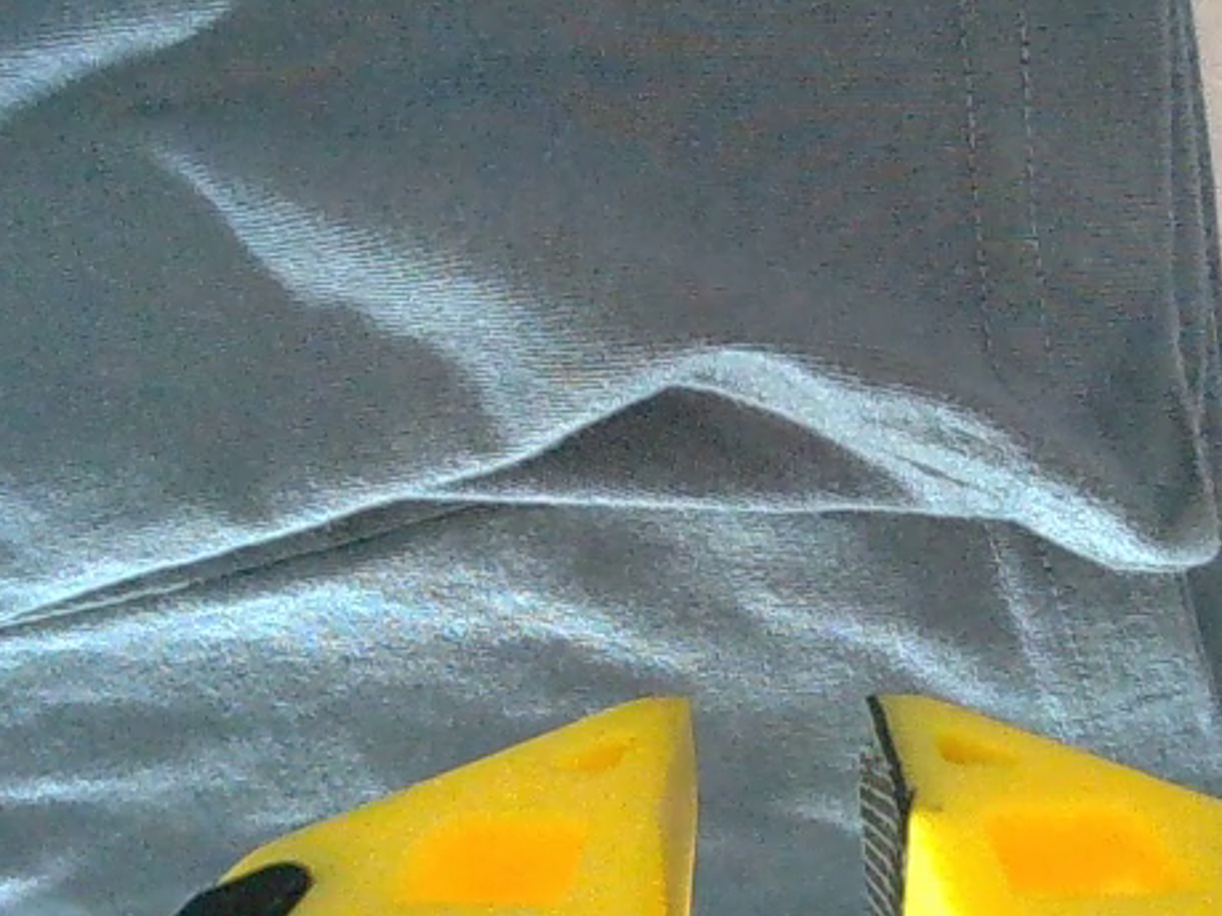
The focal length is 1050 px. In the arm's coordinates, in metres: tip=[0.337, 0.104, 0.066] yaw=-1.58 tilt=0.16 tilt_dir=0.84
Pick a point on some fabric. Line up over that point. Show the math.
Fabric: at (571, 201)
Going straight down, the gripper lands at: (817, 517)
Gap right in the image ≈ -0.029 m
Gap up in the image ≈ 0.040 m
Image right, in the arm's axes = (cos(yaw), sin(yaw)) = (cos(-1.58), sin(-1.58)) = (-0.009, -1.000)
Image up, in the arm's axes = (-sin(yaw), cos(yaw)) = (1.000, -0.009)
Move = gap right · image right + gap up · image up = -0.029 · (-0.009, -1.000) + 0.040 · (1.000, -0.009) = (0.040, 0.029) m
Target = tip + move = (0.337, 0.104) + (0.040, 0.029) = (0.377, 0.133) m
Length of the move = √(0.040² + 0.029²) = 0.049 m
Lined up before the move (within 0.02 m)? 0.049 ≥ 0.02, so no
